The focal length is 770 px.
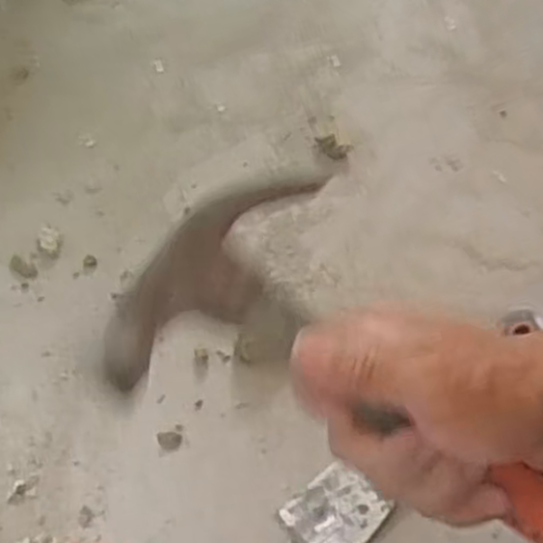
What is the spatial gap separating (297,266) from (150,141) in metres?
0.158

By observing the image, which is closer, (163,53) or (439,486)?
(439,486)

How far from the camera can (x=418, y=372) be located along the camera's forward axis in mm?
308

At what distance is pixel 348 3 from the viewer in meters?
0.650

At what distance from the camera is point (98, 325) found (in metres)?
0.531

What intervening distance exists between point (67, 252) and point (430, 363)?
32.3 centimetres

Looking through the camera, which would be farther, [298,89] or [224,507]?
[298,89]

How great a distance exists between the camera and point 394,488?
12.97 inches

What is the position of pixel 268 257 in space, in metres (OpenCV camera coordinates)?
(-0.002, -0.011, 0.543)

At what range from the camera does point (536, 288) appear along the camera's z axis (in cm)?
53.0

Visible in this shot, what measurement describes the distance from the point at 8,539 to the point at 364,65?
1.412ft

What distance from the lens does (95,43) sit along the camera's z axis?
2.065 feet

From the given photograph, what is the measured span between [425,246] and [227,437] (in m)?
0.189

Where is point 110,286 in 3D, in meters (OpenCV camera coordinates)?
(-0.113, 0.010, 0.540)

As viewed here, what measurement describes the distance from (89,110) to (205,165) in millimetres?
107

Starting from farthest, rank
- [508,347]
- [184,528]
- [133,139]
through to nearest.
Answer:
[133,139], [184,528], [508,347]

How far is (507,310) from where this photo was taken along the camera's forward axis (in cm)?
52.3

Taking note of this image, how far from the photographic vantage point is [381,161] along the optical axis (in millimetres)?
569

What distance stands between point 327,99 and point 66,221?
0.735 feet

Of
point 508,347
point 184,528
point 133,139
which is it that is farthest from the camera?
point 133,139

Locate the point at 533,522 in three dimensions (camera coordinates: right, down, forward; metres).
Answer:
(0.109, 0.103, 0.335)

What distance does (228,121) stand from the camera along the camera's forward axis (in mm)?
603

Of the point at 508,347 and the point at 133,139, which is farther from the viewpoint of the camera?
the point at 133,139
